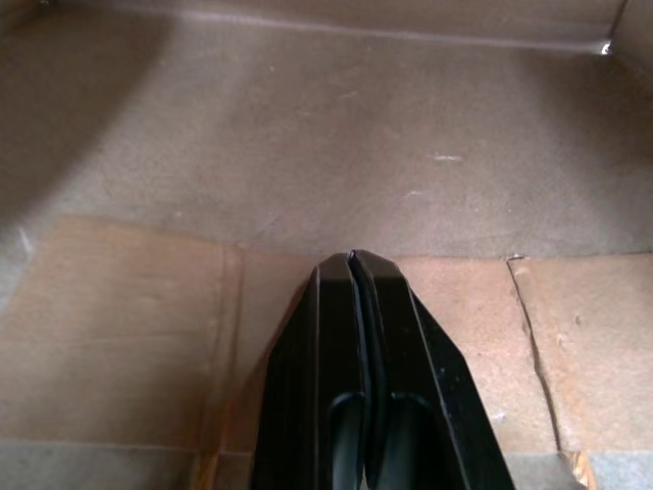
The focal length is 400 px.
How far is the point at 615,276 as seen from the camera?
10.7 centimetres

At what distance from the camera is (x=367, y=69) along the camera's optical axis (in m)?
0.155

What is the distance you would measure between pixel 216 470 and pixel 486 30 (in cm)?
18.2

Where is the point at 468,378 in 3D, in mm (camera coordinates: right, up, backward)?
(23, -21, -62)

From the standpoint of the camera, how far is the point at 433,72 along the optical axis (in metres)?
0.157

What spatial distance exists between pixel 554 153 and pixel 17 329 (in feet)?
0.525

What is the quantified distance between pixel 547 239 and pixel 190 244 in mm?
99

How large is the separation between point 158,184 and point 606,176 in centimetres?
14.1

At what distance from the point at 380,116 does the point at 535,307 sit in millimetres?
80

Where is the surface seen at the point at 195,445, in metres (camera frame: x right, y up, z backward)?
(-0.024, -0.038, -0.075)

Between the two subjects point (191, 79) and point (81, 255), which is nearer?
point (81, 255)

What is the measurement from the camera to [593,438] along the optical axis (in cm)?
8.2

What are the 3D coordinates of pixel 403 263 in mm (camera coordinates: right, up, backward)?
(22, -5, -107)

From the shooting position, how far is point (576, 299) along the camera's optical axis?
102mm

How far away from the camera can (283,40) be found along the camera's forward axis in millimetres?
160

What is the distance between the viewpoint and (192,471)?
72mm

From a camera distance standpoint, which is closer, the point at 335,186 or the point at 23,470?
the point at 23,470

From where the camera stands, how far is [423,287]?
4.01 inches

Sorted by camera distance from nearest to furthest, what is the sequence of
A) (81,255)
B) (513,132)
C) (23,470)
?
(23,470) → (81,255) → (513,132)

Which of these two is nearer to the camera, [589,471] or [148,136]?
[589,471]

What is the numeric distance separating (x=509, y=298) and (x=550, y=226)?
32mm

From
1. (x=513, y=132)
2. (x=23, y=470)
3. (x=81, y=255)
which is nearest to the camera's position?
(x=23, y=470)

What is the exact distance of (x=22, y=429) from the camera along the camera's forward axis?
0.243ft
